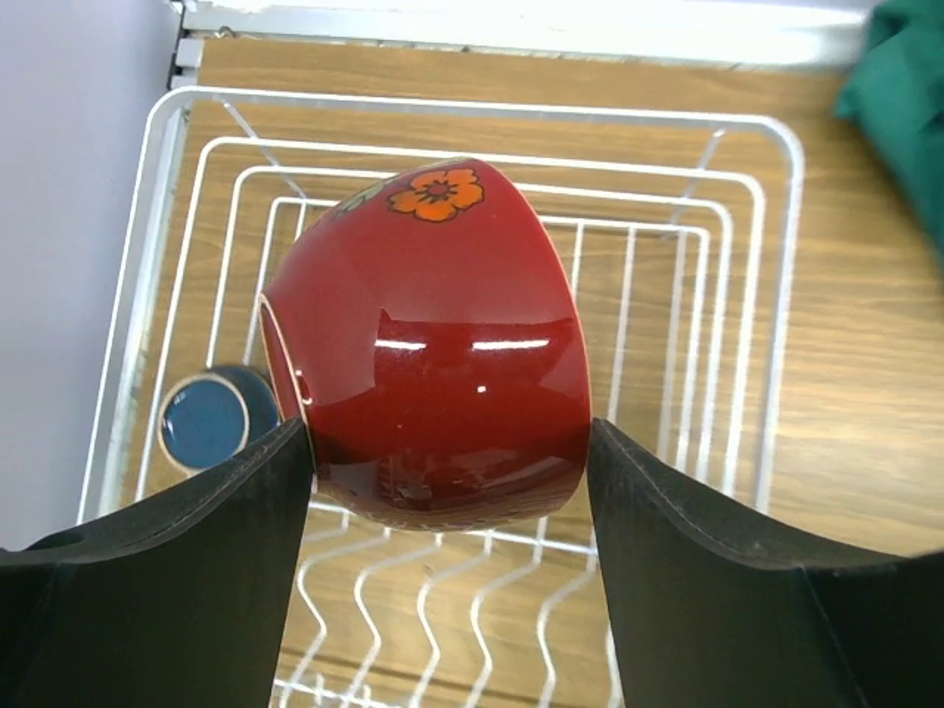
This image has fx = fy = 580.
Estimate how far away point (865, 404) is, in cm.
33.8
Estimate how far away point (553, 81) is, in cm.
38.2
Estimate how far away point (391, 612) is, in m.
0.365
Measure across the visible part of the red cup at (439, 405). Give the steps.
Physical size ≈ 9.5 cm
Edge pixels: (383, 182), (470, 528)
Size in pixels = √((470 - 383)² + (528 - 182)²) = 357 px
